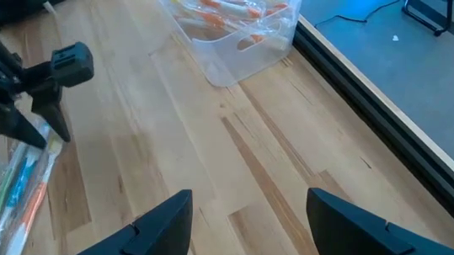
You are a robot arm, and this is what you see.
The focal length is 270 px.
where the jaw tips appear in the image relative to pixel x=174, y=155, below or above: Below.
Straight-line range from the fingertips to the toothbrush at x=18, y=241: 31 centimetres.
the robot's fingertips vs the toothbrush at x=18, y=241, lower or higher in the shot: Higher.
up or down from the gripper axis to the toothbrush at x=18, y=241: Down.
